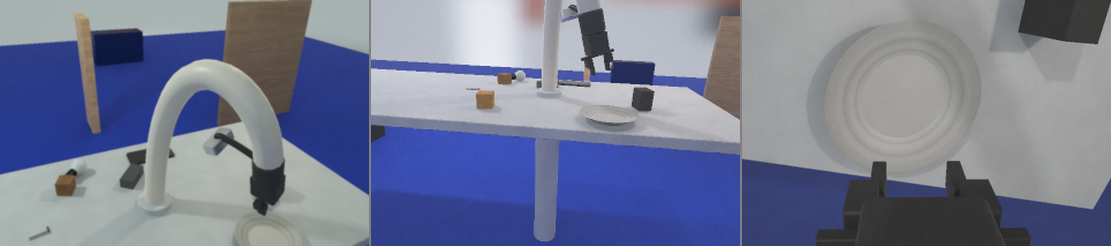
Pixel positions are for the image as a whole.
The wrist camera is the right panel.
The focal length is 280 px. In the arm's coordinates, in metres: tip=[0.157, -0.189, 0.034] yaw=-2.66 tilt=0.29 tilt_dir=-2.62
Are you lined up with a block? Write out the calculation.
Block: at (1067, 8)
Spot straight below the gripper: (872, 97)
Offset right in the picture ≈ 0.165 m
Offset up in the picture ≈ 0.085 m
Picture right, in the arm's axes = (cos(yaw), sin(yaw)) = (cos(-2.66), sin(-2.66)) = (-0.886, -0.463)
Picture up, in the arm's axes = (-sin(yaw), cos(yaw)) = (0.463, -0.886)
Move = offset right * picture right + offset up * picture up = 0.165 * (-0.886, -0.463) + 0.085 * (0.463, -0.886) = (-0.107, -0.152) m
Goal = tip + move = (0.157, -0.189) + (-0.107, -0.152) = (0.050, -0.341) m
Length of the move = sqrt((-0.107)^2 + (-0.152)^2) = 0.186 m
Lined up (within 0.02 m)? 0.186 >= 0.02, so no
